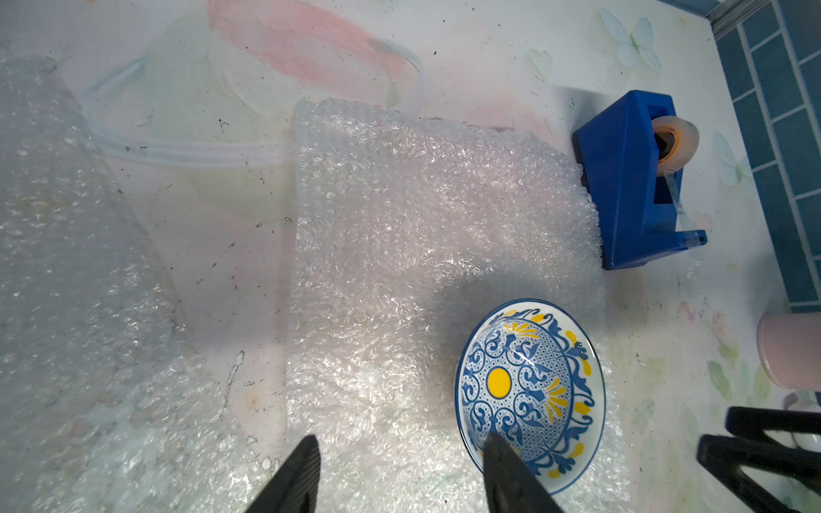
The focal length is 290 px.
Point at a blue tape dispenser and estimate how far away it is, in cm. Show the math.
Location: (636, 178)
Edge pixels: (624, 95), (665, 256)
Size in the image = √((665 - 624)² + (256 - 95)²) = 166 px
Actual size ≈ 14.8 cm
Distance from the camera = focal length × actual size / size in the image = 290 × 14.8 / 166 = 25.9 cm
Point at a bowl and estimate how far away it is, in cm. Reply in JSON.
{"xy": [529, 400], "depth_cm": 23.7}
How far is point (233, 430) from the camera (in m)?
0.183
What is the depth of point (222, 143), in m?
0.210
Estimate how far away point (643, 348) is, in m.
0.307
